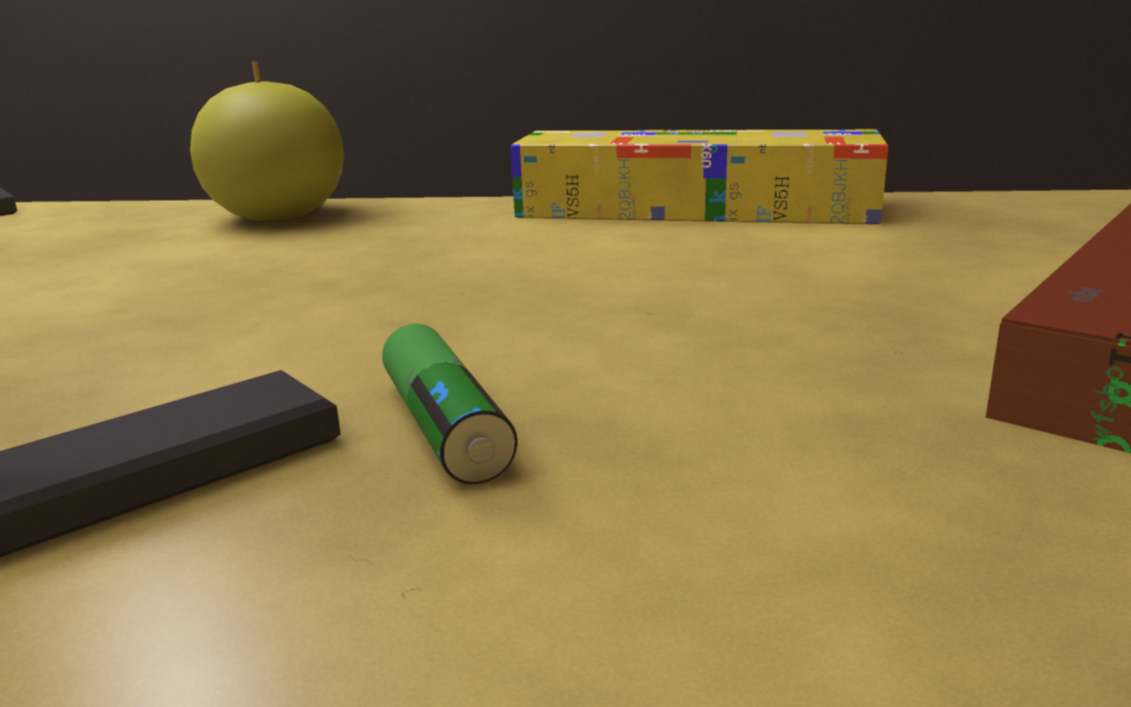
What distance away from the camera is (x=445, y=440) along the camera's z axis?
196 mm

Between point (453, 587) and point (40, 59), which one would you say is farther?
point (40, 59)

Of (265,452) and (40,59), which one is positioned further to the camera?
(40,59)

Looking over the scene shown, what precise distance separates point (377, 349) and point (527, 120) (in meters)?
0.421

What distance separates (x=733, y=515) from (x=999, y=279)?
0.201 meters

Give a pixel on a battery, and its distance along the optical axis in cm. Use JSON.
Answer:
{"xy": [449, 406], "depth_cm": 20.3}

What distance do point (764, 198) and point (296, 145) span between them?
0.741 ft

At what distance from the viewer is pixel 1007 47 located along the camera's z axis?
61.5cm

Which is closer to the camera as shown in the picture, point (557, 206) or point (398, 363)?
point (398, 363)

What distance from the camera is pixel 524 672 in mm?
146

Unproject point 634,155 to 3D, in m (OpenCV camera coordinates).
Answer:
(0.033, -0.095, 0.428)

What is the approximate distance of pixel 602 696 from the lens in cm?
14.0

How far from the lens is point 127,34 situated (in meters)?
0.677

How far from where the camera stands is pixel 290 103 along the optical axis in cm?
43.3

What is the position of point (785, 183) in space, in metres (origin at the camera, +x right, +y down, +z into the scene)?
(0.103, -0.080, 0.417)

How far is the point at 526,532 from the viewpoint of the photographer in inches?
7.27

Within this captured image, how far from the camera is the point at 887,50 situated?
62.4 cm

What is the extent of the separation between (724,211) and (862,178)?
0.064m
